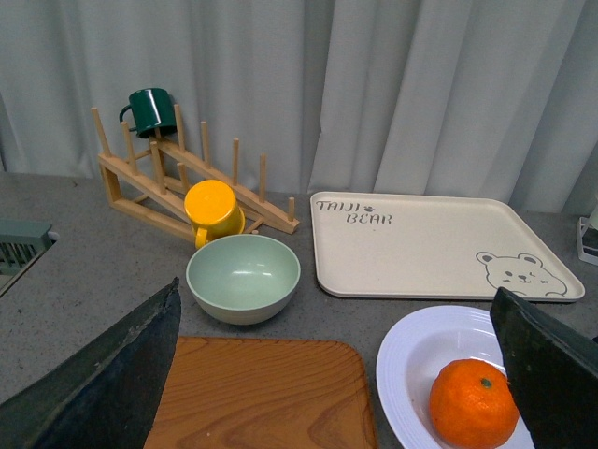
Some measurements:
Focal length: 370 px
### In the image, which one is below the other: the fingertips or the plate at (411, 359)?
The plate at (411, 359) appears below the fingertips in the image.

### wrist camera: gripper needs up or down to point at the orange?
Move the hand down.

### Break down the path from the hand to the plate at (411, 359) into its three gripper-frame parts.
Should be 11.0 centimeters to the right, 24.9 centimeters down and 19.4 centimeters forward.

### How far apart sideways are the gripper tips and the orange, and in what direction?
That's 13.5 centimeters to the right.

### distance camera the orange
Roughly 31.0 centimeters.

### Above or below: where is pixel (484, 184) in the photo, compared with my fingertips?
Pixel (484, 184) appears above the fingertips in the photo.

